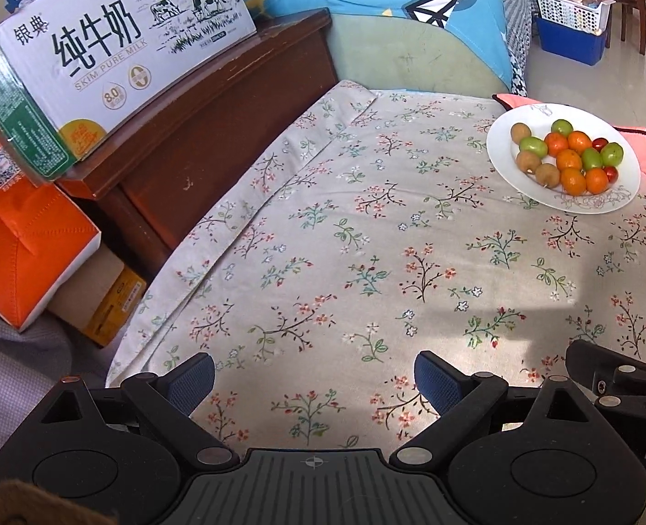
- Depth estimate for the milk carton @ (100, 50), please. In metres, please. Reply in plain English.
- That's 0.266 m.
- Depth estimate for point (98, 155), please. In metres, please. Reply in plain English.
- That's 0.282 m.
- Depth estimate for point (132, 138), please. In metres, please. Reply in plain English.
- That's 0.284 m.
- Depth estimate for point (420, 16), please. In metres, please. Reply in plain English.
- That's 0.421 m.
